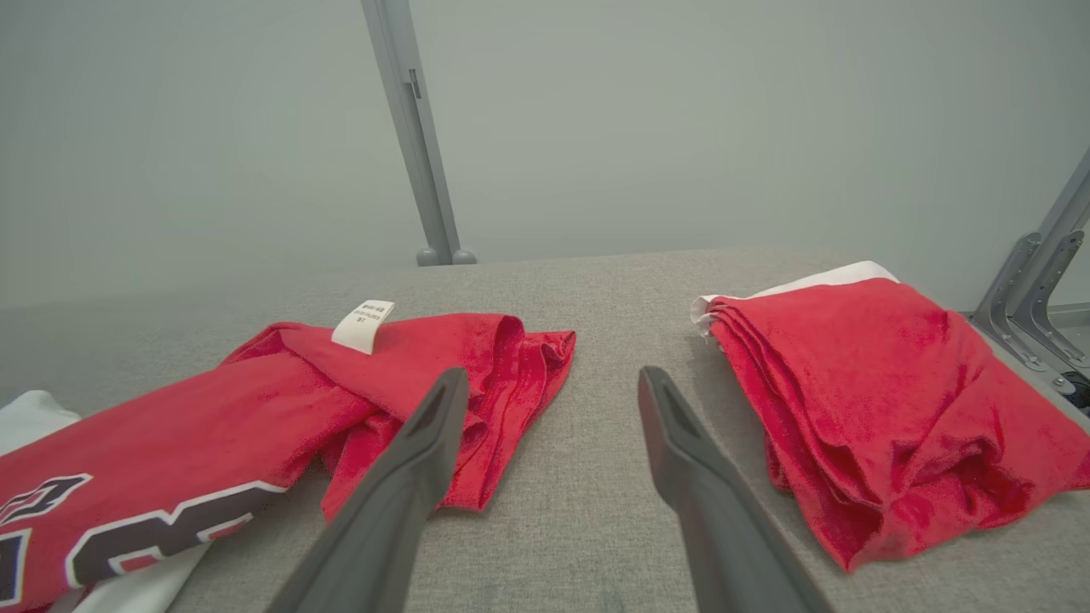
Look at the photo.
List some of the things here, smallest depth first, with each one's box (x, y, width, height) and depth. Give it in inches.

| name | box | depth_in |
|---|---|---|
| red towel | [0, 314, 575, 299] | 6.7 |
| red towel | [708, 279, 382, 292] | 6.8 |

